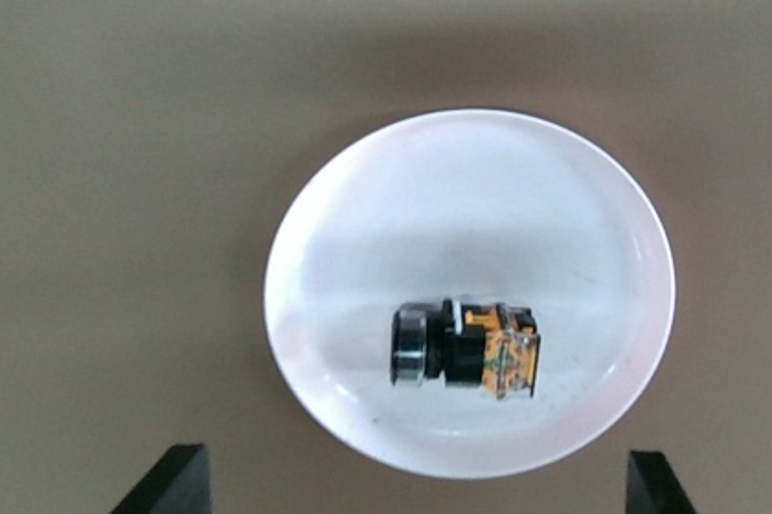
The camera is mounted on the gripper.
**distance from camera to the plate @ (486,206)?**
32.4 centimeters.

**What's the vertical misalignment between the gripper heading and the plate, seen in the wrist cam?**
4.2 centimeters up.

**side-to-side offset of the plate from fingertips**
1.9 centimeters right.

